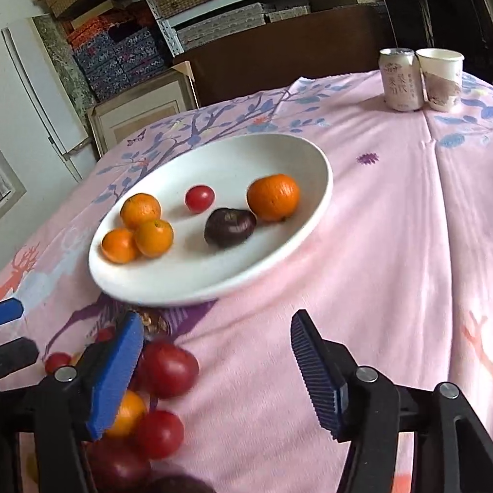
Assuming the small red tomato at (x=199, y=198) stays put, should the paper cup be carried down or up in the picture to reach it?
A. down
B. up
A. down

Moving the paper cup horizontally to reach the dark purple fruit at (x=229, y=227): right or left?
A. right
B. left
B. left

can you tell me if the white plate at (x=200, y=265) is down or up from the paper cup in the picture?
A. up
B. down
B. down

